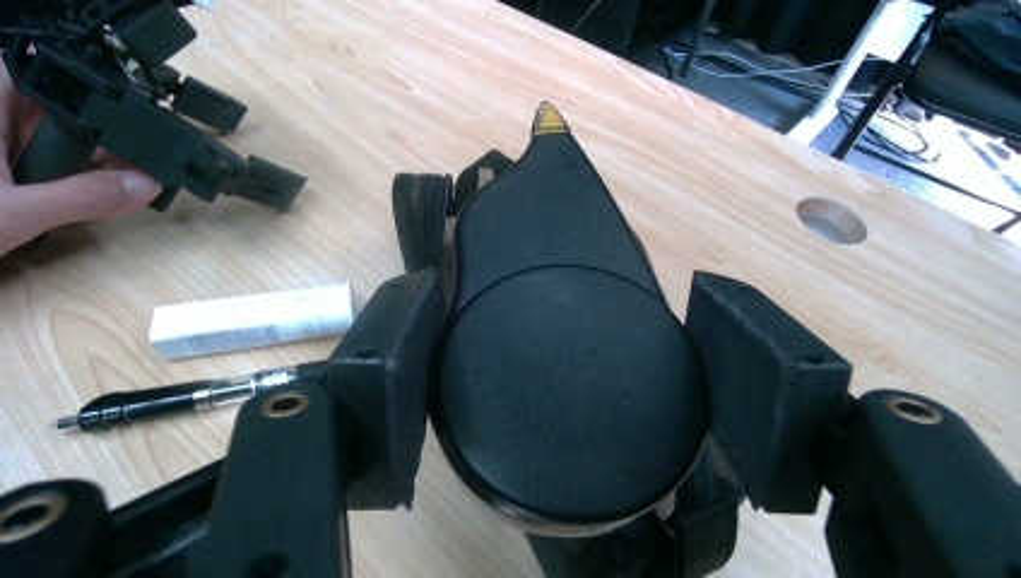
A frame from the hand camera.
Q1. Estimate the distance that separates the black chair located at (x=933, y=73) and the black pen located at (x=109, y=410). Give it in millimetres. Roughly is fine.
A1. About 1361 mm, straight-line.

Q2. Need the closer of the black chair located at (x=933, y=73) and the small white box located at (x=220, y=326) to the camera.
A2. I'd say the small white box.

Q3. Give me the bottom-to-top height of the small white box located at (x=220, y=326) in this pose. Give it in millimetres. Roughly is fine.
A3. It stands 25 mm high.

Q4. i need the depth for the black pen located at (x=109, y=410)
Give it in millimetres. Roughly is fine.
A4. About 217 mm.

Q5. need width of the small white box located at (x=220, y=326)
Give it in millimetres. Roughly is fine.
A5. About 23 mm across.

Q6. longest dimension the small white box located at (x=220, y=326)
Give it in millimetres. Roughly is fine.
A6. It comes to about 87 mm.

